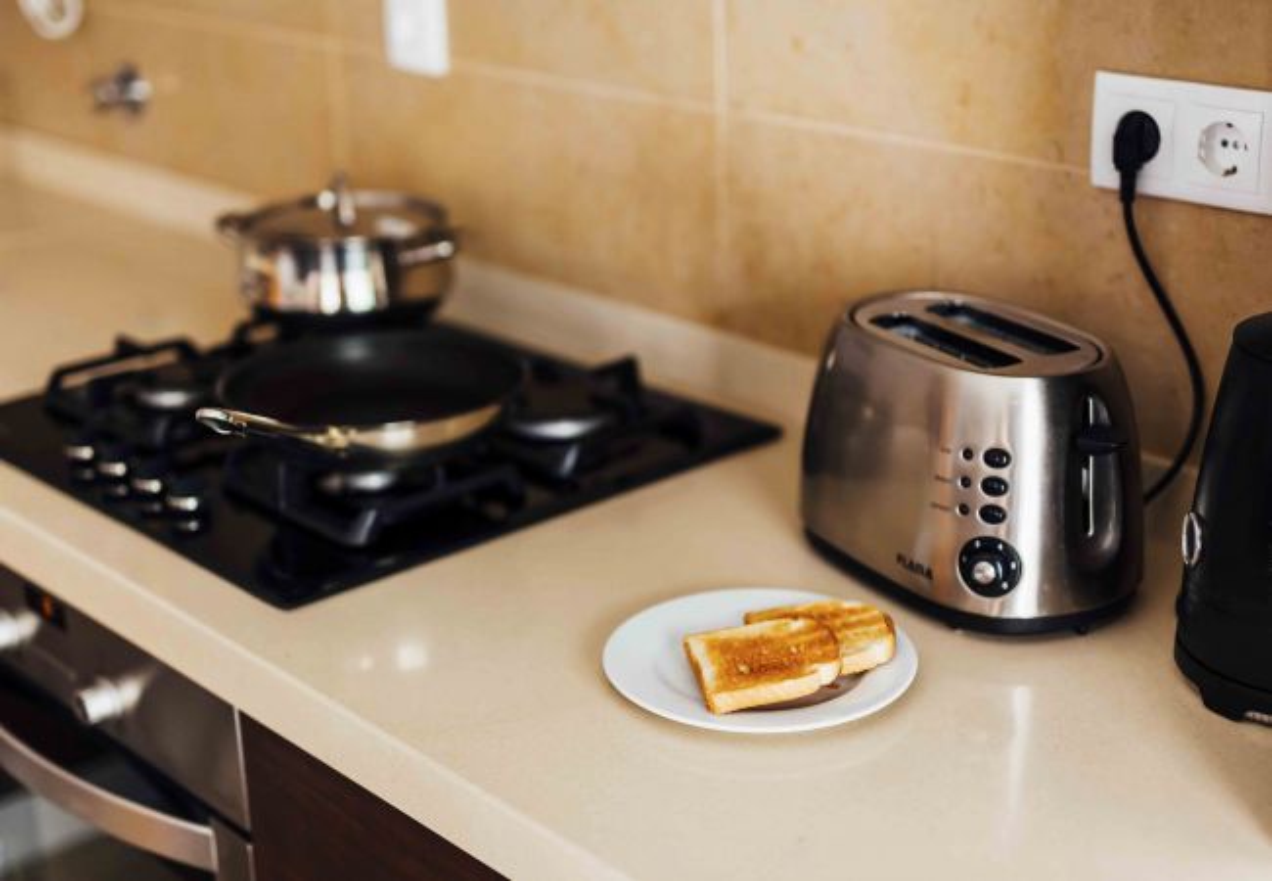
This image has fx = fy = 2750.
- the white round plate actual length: 0.2m
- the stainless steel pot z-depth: 2.5m
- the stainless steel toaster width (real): 0.3m
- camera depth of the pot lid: 2.6m
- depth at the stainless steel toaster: 2.0m
